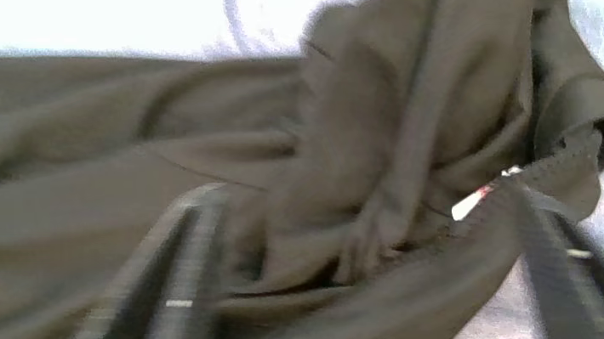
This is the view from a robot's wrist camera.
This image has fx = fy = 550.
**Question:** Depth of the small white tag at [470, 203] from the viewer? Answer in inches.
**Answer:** It's about 7.7 inches away.

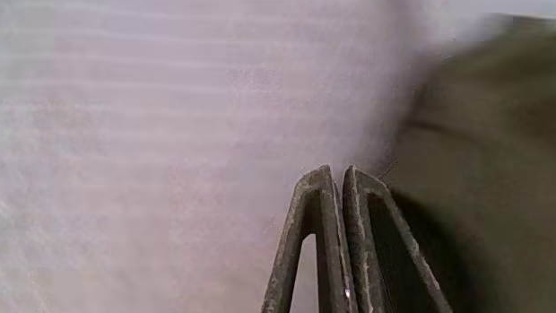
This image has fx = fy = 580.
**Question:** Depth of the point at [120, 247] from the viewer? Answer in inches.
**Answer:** It's about 6.7 inches away.

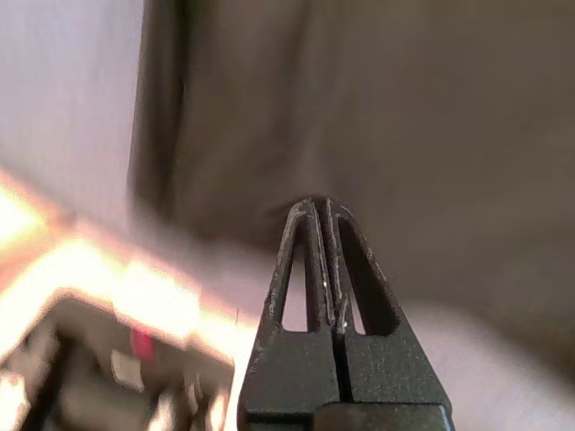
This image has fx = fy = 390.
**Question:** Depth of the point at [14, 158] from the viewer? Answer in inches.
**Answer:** It's about 7.7 inches away.

